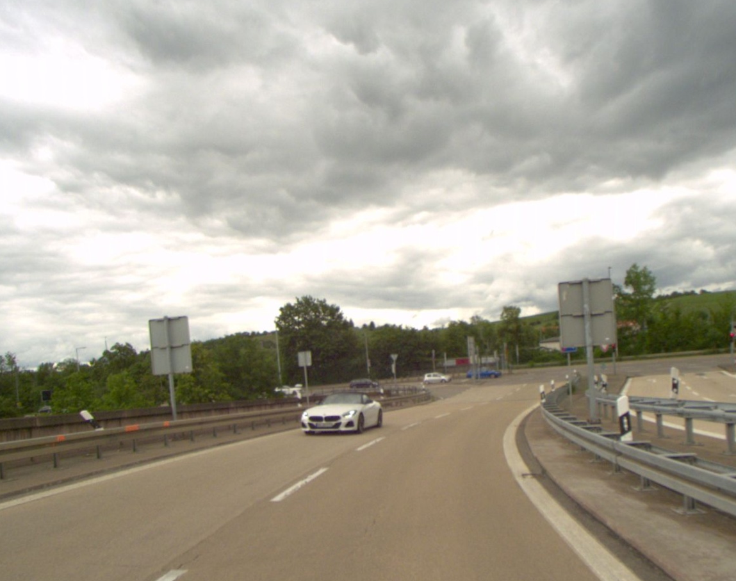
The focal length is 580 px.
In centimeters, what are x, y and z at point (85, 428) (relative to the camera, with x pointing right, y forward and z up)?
(-642, 1286, -315)

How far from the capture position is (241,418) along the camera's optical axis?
58.2ft

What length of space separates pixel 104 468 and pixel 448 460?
707 cm

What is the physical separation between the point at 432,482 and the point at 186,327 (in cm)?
972

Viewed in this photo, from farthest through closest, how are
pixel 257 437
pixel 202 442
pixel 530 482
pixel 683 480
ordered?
pixel 257 437
pixel 202 442
pixel 530 482
pixel 683 480

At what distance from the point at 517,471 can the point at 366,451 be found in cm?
441

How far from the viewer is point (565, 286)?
1448cm

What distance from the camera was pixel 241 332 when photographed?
6388cm

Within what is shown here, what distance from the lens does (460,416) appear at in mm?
25238

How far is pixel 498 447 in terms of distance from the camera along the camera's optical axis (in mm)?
14037

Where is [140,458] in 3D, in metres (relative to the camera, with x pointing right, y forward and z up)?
(-5.25, 12.93, -3.86)

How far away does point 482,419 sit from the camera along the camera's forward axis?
2297cm

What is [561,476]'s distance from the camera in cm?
931

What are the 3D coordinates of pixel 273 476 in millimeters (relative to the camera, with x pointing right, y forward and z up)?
(-1765, 10358, -3437)

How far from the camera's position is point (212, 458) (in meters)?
13.1

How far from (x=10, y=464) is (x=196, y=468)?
3472 mm

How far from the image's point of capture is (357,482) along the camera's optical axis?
9540 millimetres

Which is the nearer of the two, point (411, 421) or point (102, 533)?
point (102, 533)

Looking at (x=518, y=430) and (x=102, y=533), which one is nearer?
(x=102, y=533)

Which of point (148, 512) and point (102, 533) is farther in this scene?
point (148, 512)

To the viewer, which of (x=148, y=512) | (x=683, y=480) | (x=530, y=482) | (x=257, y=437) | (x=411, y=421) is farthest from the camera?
(x=411, y=421)

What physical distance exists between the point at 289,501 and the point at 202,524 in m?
1.53

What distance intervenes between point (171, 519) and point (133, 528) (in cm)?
56
